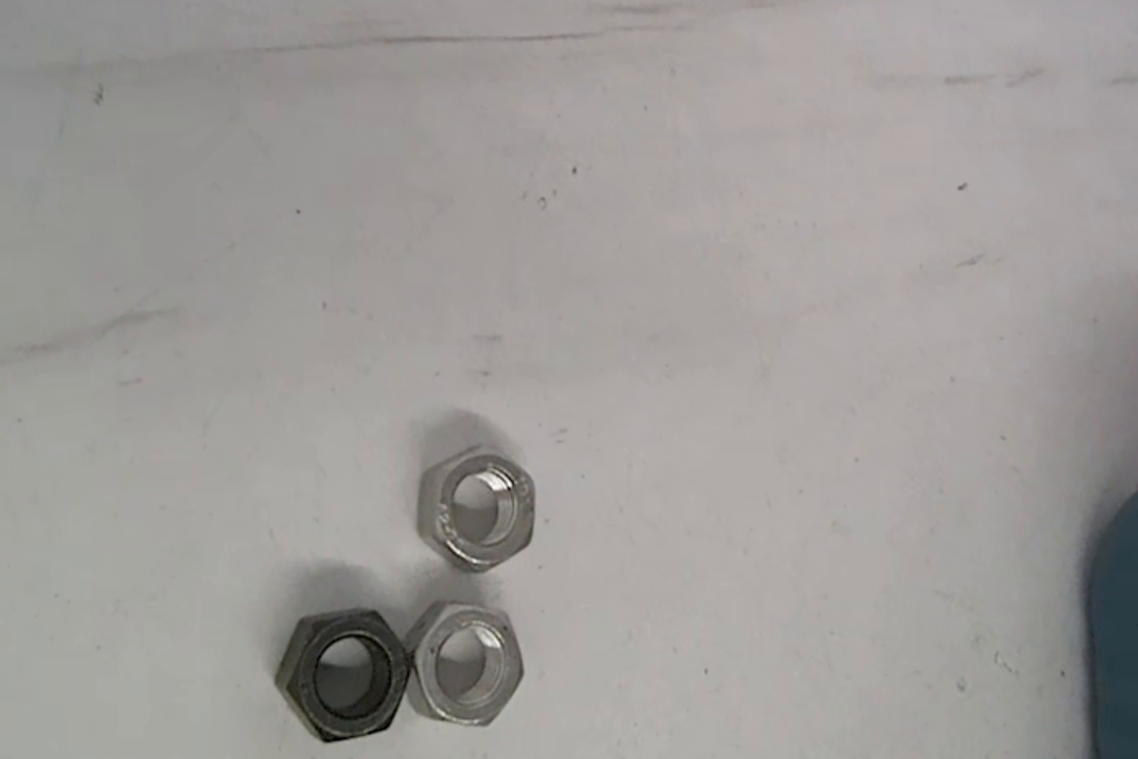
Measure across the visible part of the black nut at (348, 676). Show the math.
Actual size ≈ 2.6 cm
Endpoints: (307, 616), (383, 727)
Size in the image = √((383 − 307)² + (727 − 616)²) = 135 px
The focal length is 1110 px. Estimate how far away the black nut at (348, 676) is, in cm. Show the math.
Distance from the camera = focal length × actual size / size in the image = 1110 × 2.6 / 135 = 21.4 cm
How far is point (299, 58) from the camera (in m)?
0.241
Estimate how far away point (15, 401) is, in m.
0.209
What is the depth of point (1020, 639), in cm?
32.9
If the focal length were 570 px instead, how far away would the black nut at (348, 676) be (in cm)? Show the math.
Distance from the camera = focal length × actual size / size in the image = 570 × 2.6 / 135 = 11.0 cm
